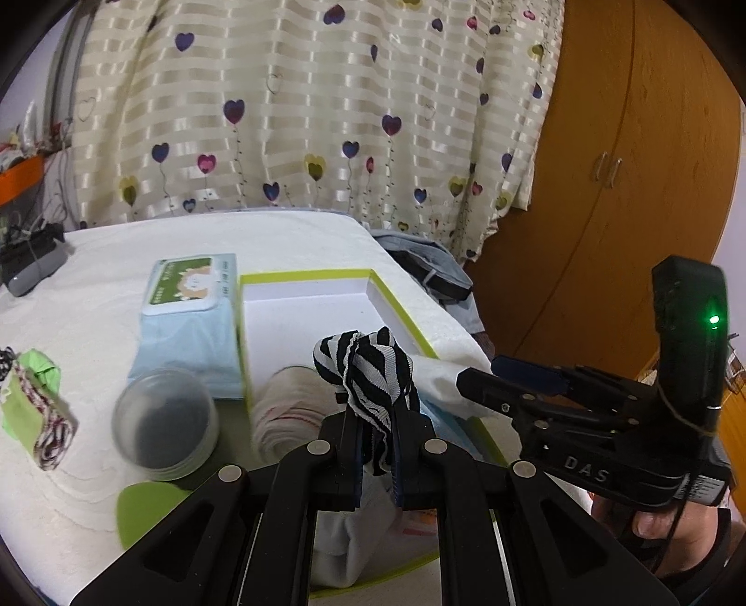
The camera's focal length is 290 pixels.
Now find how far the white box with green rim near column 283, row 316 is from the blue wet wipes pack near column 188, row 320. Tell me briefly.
~12.1 centimetres

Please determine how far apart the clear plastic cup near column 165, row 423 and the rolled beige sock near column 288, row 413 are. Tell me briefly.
~7.5 centimetres

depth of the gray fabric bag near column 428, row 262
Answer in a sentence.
That's 77.0 centimetres.

